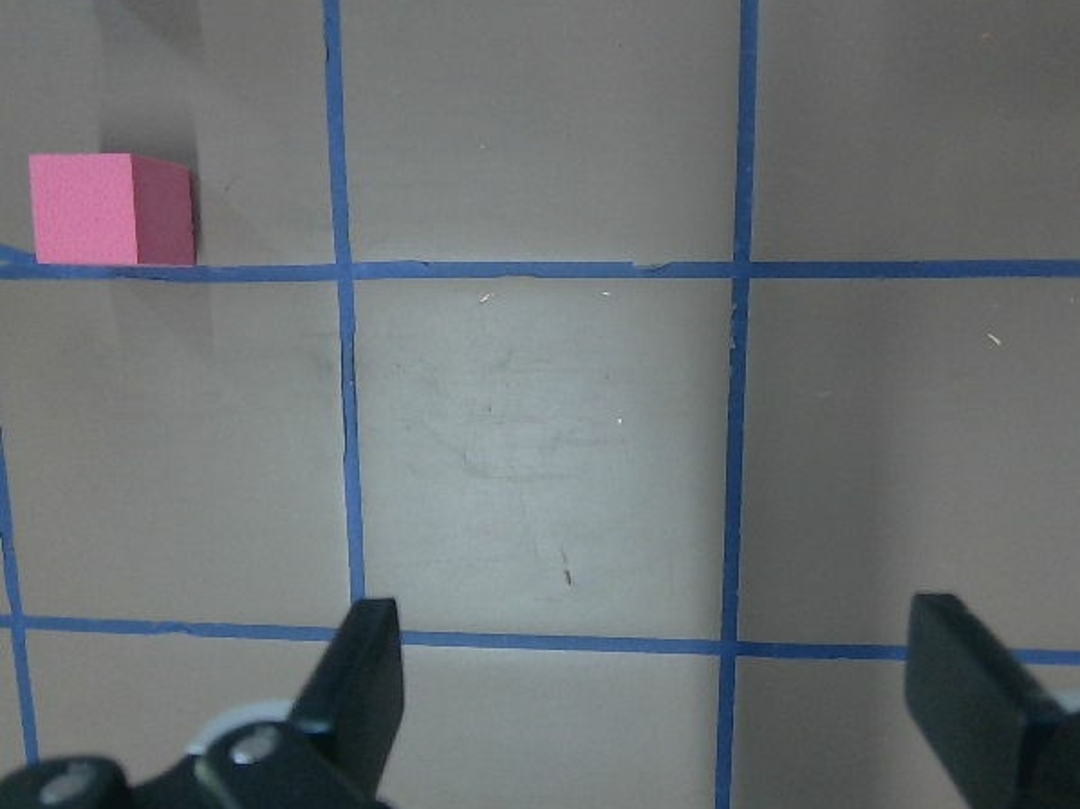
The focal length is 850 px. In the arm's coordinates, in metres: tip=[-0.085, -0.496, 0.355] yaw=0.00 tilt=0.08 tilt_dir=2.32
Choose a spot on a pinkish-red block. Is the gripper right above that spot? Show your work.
Pinkish-red block: at (105, 208)
Spot straight below the gripper: (658, 381)
Error right in the picture: about -0.301 m
Error up in the picture: about 0.106 m
Picture right, in the arm's axes = (cos(yaw), sin(yaw)) = (cos(0.00), sin(0.00)) = (1.000, 0.000)
Picture up, in the arm's axes = (-sin(yaw), cos(yaw)) = (0.000, 1.000)
Move = error right * picture right + error up * picture up = -0.301 * (1.000, 0.000) + 0.106 * (0.000, 1.000) = (-0.301, 0.106) m
New position = tip + move = (-0.085, -0.496) + (-0.301, 0.106) = (-0.386, -0.390) m
Distance to move = sqrt((-0.301)^2 + 0.106^2) = 0.319 m
Lined up (within 0.02 m)? 0.319 >= 0.02, so no
